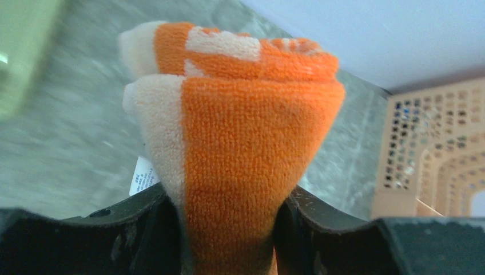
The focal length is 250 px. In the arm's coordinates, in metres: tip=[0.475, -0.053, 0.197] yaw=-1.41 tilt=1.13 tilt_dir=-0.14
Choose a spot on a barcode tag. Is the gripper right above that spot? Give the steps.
Barcode tag: at (145, 177)
Where the gripper would land: (155, 172)
Offset right in the picture ≈ -0.011 m
Offset up in the picture ≈ -0.007 m
Picture right, in the arm's axes = (cos(yaw), sin(yaw)) = (cos(-1.41), sin(-1.41)) = (0.160, -0.987)
Picture up, in the arm's axes = (-sin(yaw), cos(yaw)) = (0.987, 0.160)
Move = offset right × picture right + offset up × picture up = -0.011 × (0.160, -0.987) + (-0.007) × (0.987, 0.160) = (-0.009, 0.010) m
New position = tip + move = (0.475, -0.053) + (-0.009, 0.010) = (0.466, -0.043) m
Distance to move = √((-0.009)² + 0.010²) = 0.013 m
Lined up (within 0.02 m)? 0.013 < 0.02, so yes
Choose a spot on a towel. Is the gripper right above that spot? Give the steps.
Towel: at (233, 98)
Where the gripper would land: (155, 172)
Offset right in the picture ≈ -0.039 m (measured parallel to the ground, though from here the point appears right of the landing spot)
Offset up in the picture ≈ 0.017 m
Picture right, in the arm's axes = (cos(yaw), sin(yaw)) = (cos(-1.41), sin(-1.41)) = (0.160, -0.987)
Picture up, in the arm's axes = (-sin(yaw), cos(yaw)) = (0.987, 0.160)
Move = offset right × picture right + offset up × picture up = -0.039 × (0.160, -0.987) + 0.017 × (0.987, 0.160) = (0.011, 0.041) m
New position = tip + move = (0.475, -0.053) + (0.011, 0.041) = (0.486, -0.012) m
Distance to move = √(0.011² + 0.041²) = 0.042 m
Lined up (within 0.02 m)? 0.042 ≥ 0.02, so no
